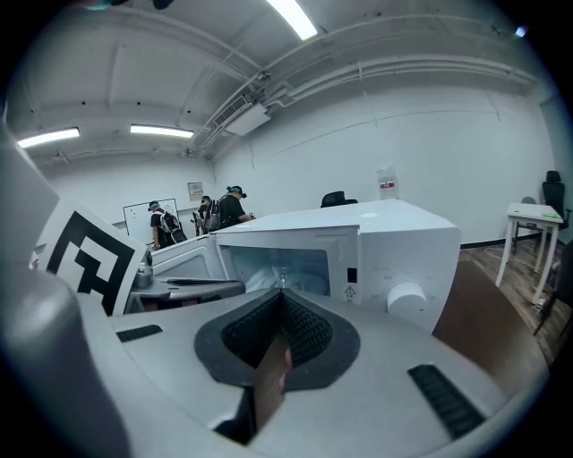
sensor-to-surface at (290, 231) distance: 0.6 feet
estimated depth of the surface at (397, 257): 0.3 feet
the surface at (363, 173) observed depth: 6.0 feet
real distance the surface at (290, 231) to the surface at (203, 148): 14.5 feet
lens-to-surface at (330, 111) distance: 6.1 feet
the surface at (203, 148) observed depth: 10.7 feet
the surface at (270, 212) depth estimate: 9.8 feet
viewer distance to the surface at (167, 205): 8.4 feet
